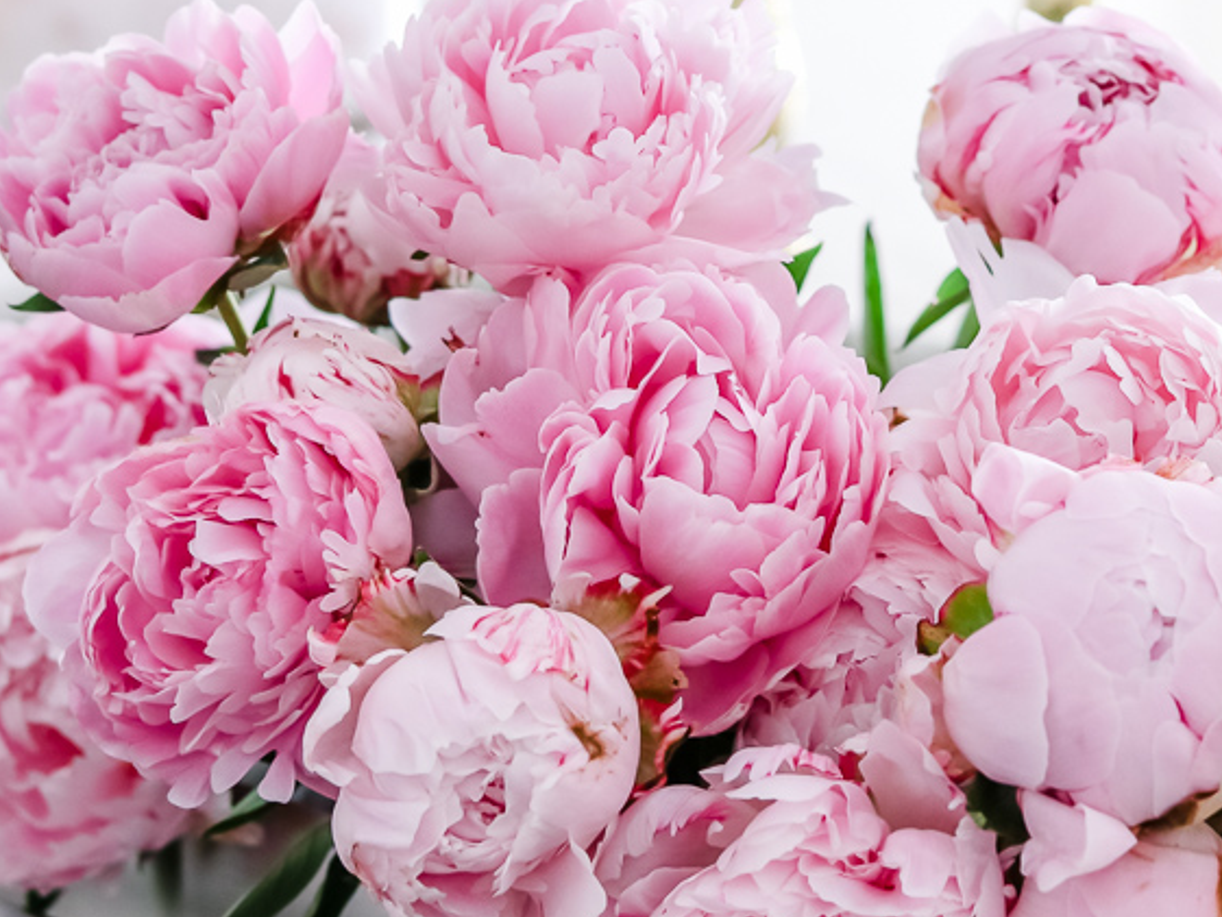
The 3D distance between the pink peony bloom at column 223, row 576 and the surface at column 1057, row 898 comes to 21.1 cm.
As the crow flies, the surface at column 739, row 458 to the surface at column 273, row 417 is 11.6 cm.
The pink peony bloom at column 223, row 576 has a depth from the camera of 102.3 cm.
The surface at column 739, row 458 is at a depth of 101.6 cm.
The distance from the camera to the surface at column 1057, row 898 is 98.9 cm.
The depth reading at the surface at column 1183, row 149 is 109.5 cm.
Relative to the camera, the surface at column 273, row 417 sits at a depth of 104.0 cm.
